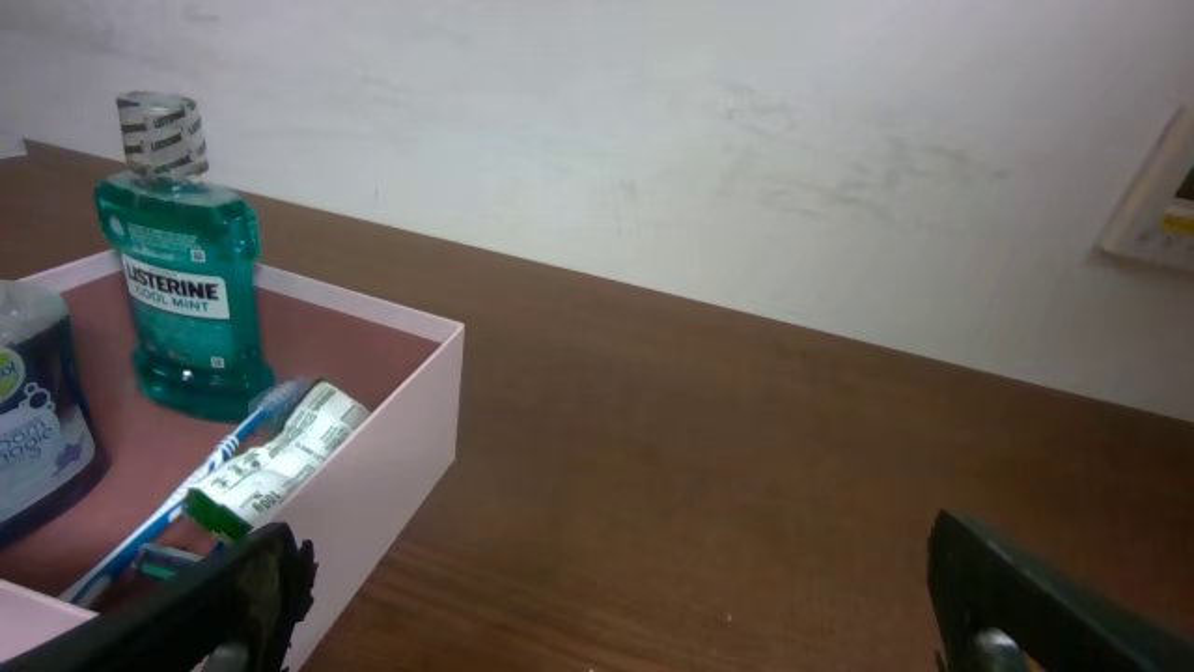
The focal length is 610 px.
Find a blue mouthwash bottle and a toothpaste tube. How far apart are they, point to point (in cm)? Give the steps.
Blue mouthwash bottle: at (176, 221), depth ≈ 28.8 cm
Toothpaste tube: at (234, 497), depth ≈ 25.9 cm
Gap across the image ≈ 13.3 cm
Depth gap = 28.8 - 25.9 = 2.9 cm
Distance = sqrt(gap across the image^2 + depth gap^2) = sqrt(13.3^2 + 2.9^2) = 13.6 cm
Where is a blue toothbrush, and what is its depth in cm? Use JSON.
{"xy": [280, 400], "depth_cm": 33.5}
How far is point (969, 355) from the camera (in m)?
0.598
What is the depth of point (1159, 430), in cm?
56.1
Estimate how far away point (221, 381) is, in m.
0.337
